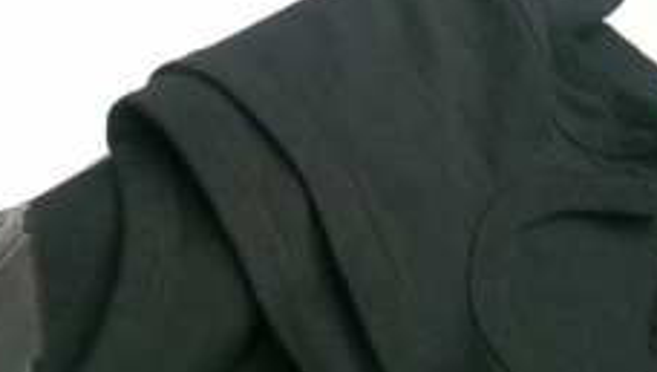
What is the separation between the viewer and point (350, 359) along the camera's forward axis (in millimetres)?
191

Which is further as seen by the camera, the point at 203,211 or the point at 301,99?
the point at 301,99

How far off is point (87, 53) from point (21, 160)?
54 mm

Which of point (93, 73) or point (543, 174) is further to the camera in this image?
point (543, 174)

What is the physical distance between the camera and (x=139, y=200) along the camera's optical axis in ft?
0.581

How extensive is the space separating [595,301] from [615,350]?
0.020m

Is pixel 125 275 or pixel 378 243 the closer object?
pixel 125 275

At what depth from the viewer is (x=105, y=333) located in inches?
6.23

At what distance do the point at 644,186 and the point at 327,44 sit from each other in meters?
0.159

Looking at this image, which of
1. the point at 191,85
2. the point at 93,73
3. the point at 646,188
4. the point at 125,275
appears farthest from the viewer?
the point at 646,188

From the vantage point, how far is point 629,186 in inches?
11.15

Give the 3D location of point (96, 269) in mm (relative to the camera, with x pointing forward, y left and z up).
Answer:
(169, 64, -23)

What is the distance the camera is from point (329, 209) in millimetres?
195

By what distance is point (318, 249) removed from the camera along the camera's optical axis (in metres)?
0.193

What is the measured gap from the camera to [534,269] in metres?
0.249

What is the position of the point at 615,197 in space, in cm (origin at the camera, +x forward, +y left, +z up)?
(27.9, -12.4, -0.5)

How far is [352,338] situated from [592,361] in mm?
101

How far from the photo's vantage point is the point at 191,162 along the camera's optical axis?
17.6 cm

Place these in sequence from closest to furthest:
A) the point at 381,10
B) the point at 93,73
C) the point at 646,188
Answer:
the point at 93,73 → the point at 381,10 → the point at 646,188

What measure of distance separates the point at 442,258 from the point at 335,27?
9.4 cm

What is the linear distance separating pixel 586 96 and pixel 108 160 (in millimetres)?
239

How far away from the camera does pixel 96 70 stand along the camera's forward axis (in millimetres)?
226

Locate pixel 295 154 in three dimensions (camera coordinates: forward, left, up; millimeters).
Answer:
(192, 10, 10)
